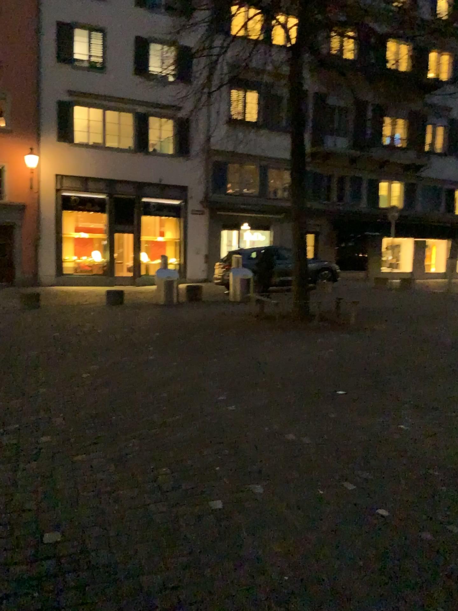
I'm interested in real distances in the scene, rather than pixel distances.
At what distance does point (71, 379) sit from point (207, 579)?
3.11 metres

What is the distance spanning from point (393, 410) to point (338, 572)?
2.31 m

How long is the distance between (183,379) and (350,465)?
2.22m

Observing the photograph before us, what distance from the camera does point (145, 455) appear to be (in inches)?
124

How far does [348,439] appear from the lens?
3.51 meters

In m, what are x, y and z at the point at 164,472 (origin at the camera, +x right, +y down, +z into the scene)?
(-0.36, 1.00, 2.90)

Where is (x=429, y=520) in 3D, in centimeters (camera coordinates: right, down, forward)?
(98, 108, 247)

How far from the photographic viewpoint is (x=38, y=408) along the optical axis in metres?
3.99

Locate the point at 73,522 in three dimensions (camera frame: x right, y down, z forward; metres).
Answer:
(-0.72, 1.05, 2.38)

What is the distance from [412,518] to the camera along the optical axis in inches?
98.0

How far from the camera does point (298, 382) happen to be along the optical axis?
4.98m

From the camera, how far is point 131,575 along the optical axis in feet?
6.66

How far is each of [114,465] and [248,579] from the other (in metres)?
1.25

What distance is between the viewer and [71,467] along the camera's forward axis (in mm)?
2953

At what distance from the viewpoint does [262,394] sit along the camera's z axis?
15.0 feet

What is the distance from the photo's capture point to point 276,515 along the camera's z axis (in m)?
2.49

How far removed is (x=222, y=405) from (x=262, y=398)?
1.37 feet
